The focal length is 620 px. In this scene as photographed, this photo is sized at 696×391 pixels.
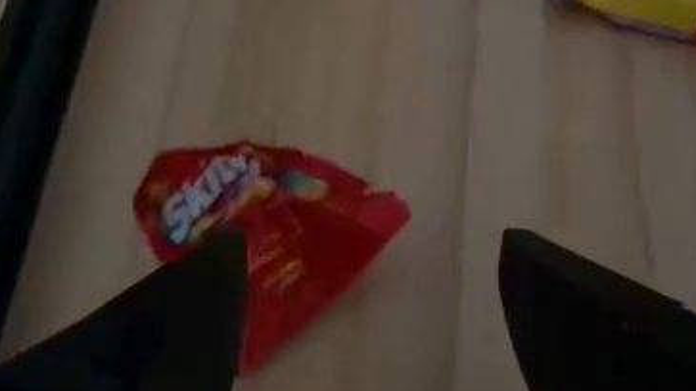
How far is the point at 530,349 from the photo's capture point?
3.82 inches

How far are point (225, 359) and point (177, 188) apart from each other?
0.310ft

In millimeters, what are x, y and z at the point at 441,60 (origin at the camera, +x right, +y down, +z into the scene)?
(30, -44, 198)

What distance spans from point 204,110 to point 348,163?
4.9cm

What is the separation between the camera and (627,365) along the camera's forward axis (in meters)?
0.072

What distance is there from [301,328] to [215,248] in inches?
3.46

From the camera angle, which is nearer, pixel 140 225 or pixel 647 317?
pixel 647 317

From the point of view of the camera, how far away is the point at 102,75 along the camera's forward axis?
0.652ft

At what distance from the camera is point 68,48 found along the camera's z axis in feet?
0.657

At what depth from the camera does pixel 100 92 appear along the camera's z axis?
0.197 meters

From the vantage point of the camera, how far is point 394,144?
191 millimetres

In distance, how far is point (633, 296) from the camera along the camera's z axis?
0.263ft

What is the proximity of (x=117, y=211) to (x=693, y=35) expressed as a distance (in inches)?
7.39

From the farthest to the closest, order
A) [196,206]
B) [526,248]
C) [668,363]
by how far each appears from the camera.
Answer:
[196,206] → [526,248] → [668,363]

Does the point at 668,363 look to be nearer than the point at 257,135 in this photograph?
Yes

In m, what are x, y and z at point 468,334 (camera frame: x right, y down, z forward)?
(0.033, 0.038, 0.176)

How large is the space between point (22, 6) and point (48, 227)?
3.06 inches

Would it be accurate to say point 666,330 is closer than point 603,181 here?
Yes

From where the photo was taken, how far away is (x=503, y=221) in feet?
0.604

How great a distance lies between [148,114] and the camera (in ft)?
0.638

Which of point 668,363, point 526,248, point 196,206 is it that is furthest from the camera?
point 196,206

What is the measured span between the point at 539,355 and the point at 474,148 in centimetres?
10.4

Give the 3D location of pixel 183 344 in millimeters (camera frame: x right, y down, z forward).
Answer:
(-19, 17, 71)
